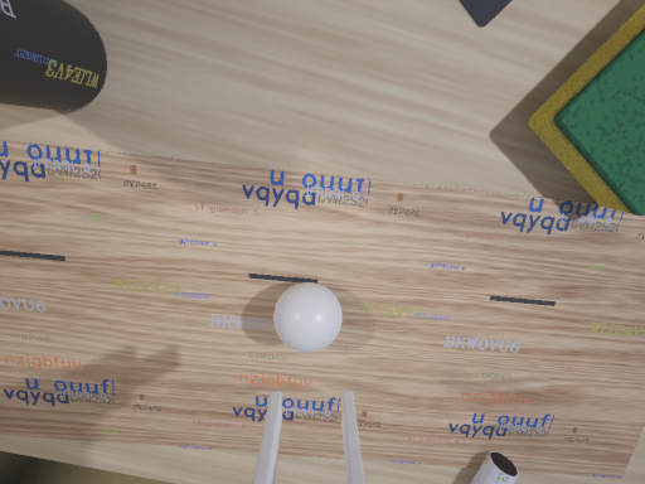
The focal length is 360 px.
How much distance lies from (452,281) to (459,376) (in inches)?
2.78

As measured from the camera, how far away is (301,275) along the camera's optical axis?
222mm

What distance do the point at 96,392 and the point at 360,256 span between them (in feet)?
0.664

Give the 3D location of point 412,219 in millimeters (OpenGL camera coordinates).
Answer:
(54, 13, -214)

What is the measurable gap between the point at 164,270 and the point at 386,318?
143mm

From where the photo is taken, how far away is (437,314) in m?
0.231

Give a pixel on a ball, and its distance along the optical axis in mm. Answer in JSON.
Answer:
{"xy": [308, 316], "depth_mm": 188}

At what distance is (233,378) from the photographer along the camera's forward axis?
0.242 meters

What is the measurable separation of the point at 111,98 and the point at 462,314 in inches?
9.61

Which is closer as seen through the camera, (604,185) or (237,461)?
(604,185)

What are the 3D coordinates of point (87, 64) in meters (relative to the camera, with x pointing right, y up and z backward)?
(-0.113, 0.085, -0.171)

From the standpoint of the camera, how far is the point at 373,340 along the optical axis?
236 millimetres

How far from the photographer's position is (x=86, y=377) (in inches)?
9.44

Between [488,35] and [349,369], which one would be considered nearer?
[488,35]

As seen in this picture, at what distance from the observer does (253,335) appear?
0.233 meters

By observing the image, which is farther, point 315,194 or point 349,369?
point 349,369

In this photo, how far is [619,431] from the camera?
0.259 m

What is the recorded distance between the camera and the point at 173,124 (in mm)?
199
